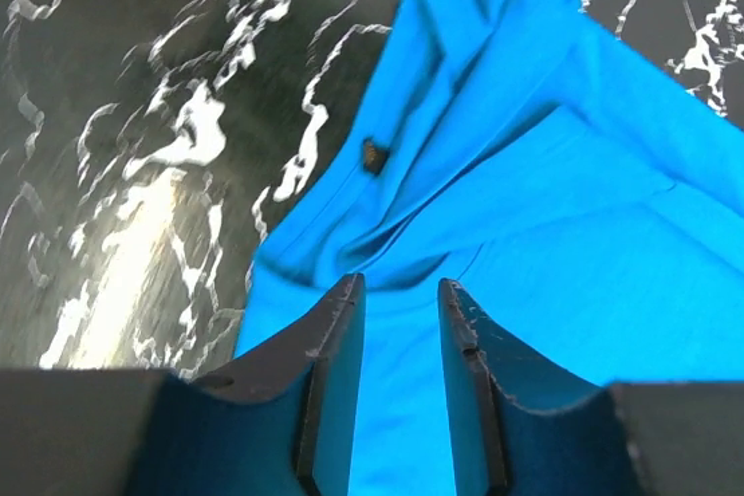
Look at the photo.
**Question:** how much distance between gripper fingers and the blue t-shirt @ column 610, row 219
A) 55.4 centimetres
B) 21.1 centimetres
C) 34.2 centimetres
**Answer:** B

